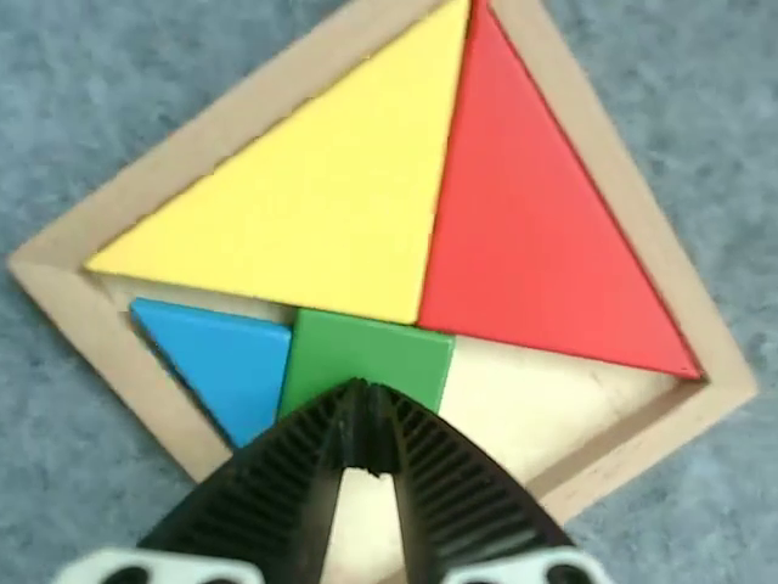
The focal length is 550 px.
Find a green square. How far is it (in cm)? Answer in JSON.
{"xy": [378, 344], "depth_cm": 12.1}
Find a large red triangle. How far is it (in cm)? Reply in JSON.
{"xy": [535, 243], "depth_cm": 11.8}
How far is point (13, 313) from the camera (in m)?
0.12
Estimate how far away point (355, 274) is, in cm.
11.7
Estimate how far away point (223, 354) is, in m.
0.12
